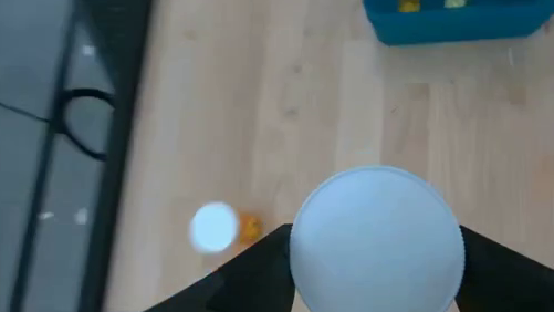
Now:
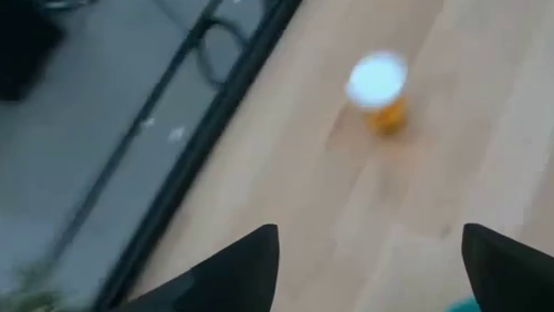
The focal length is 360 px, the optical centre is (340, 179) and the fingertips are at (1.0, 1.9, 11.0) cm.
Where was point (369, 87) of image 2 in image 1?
[208, 239]
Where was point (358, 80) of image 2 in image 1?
[199, 228]
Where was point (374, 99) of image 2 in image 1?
[217, 248]
